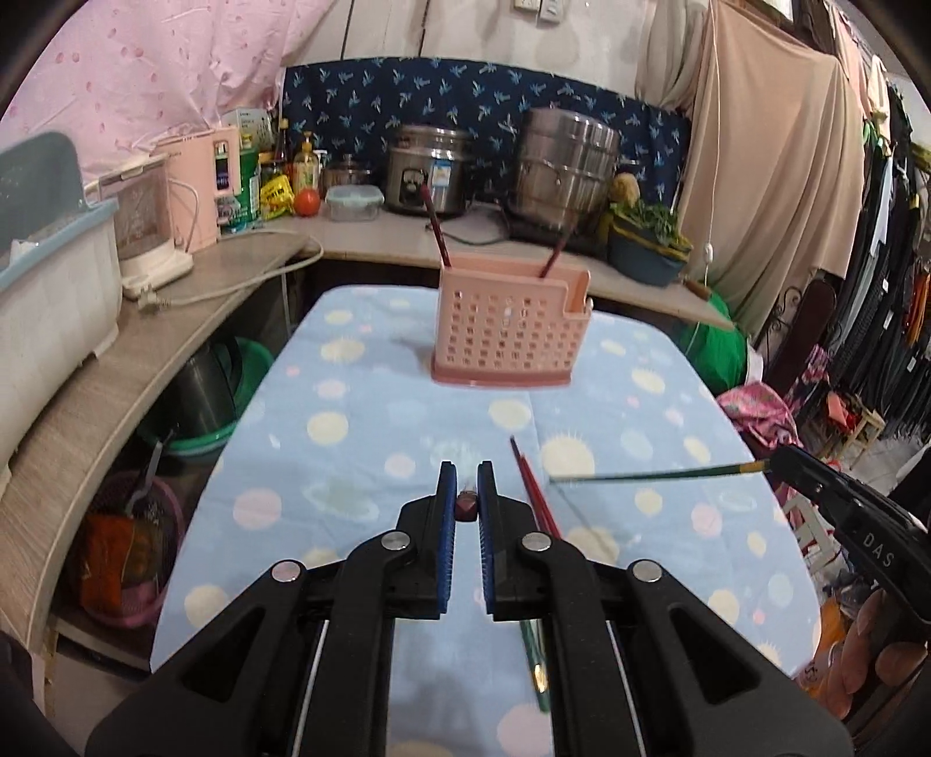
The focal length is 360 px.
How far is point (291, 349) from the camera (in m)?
0.455
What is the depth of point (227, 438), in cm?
51.0
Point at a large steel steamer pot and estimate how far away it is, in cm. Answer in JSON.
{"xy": [567, 154], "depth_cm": 71.9}
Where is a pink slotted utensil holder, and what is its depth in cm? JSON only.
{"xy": [509, 326], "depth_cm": 40.1}
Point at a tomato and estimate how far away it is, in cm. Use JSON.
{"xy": [308, 198], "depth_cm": 80.5}
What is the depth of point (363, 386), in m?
0.417
